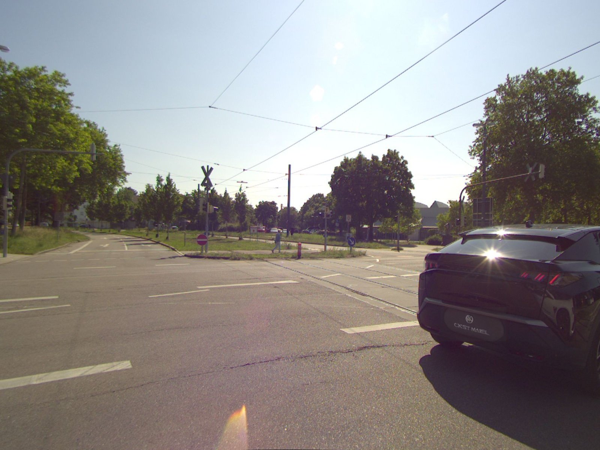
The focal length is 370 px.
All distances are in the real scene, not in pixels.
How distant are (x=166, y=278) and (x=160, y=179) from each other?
126ft

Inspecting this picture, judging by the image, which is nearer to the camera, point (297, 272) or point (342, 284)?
point (342, 284)

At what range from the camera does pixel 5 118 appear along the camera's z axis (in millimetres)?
24452

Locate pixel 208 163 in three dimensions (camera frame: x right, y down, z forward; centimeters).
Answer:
(-572, -367, 2296)

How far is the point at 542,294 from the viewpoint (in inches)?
127

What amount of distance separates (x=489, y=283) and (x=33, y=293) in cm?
822

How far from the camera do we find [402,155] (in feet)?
181

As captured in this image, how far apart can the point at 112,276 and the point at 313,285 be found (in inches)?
224

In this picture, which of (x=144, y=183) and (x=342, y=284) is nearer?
(x=342, y=284)

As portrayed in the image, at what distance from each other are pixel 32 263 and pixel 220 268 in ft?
24.6

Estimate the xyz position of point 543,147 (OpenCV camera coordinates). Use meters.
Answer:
(22.47, -6.84, 34.74)

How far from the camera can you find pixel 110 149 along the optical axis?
54568 millimetres

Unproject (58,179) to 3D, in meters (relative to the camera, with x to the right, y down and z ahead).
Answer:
(-30.61, -5.48, 45.99)

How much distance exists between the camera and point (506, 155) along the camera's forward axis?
1393 inches

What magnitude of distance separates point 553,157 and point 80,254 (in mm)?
42735

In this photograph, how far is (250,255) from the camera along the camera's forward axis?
1825cm

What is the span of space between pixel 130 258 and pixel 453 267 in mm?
15667

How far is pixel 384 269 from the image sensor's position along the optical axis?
544 inches

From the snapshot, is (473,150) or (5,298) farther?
(473,150)

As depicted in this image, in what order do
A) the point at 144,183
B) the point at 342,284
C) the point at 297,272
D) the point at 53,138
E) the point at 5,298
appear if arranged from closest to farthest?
the point at 5,298 → the point at 342,284 → the point at 297,272 → the point at 53,138 → the point at 144,183

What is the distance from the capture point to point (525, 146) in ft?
115

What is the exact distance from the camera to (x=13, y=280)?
30.4 feet

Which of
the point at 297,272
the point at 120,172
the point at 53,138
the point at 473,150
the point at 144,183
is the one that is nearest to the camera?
the point at 297,272
